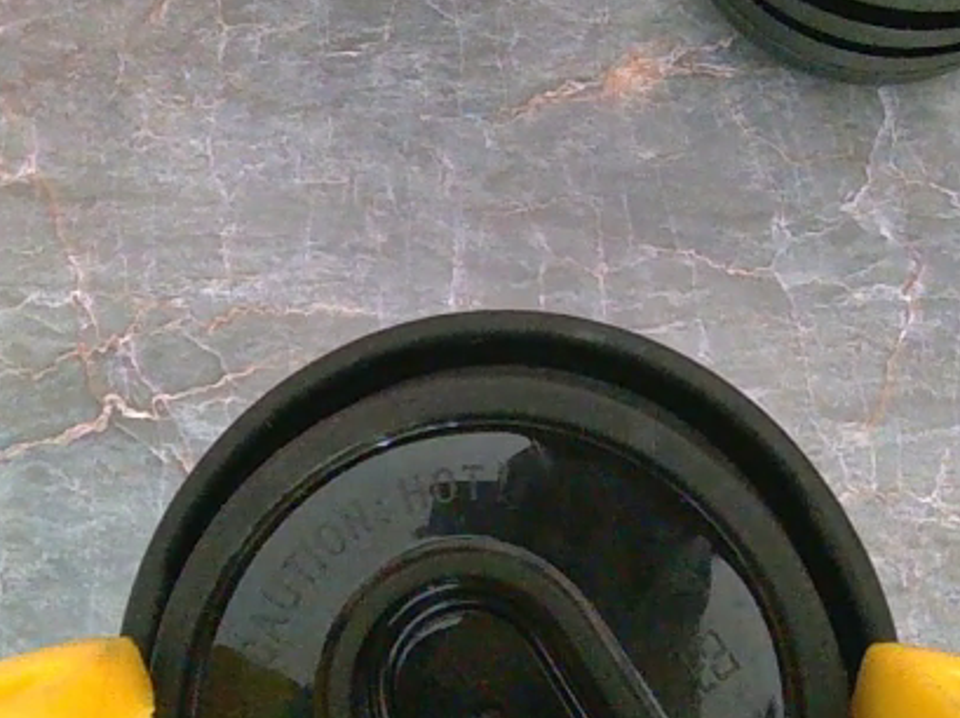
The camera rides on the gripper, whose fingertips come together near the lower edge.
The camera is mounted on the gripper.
- From where this photo was taken, how far away is the takeout coffee located at 491,681 in meters? Number only.
= 0.09
